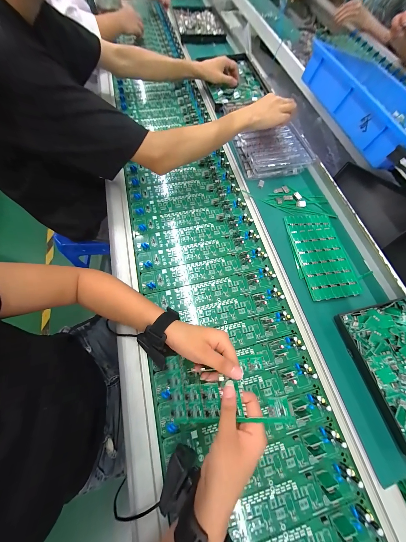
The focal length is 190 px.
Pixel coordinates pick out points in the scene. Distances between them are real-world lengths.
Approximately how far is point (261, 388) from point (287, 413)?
12.2cm

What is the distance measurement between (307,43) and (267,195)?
2.523 feet

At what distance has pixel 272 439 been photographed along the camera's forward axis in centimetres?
30.4

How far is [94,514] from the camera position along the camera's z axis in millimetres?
412

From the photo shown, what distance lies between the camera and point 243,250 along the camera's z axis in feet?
1.42

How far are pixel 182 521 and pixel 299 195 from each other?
0.61 m

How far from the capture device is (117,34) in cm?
76.5

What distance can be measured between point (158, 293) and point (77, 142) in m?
0.33

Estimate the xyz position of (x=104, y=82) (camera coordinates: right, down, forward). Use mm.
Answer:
(-363, -692, 693)

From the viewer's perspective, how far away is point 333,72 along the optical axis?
499mm

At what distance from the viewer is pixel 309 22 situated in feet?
3.59

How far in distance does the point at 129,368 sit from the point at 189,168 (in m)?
0.50

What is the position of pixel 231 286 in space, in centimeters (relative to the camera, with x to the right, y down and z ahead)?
(6.0, 3.2, 40.0)

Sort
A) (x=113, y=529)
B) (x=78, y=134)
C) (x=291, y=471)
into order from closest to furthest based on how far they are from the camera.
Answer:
(x=291, y=471)
(x=78, y=134)
(x=113, y=529)

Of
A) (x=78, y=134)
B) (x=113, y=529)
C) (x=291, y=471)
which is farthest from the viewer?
(x=113, y=529)

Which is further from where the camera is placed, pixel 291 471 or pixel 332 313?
pixel 332 313

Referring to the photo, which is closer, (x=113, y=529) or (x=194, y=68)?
(x=113, y=529)

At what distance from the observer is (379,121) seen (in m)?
0.43

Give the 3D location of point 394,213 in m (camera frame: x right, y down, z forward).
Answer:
(0.456, -0.136, 0.449)

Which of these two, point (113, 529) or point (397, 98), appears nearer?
point (113, 529)

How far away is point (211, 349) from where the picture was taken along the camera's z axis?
0.830ft

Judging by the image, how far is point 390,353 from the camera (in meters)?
0.32

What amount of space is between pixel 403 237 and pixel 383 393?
363 mm
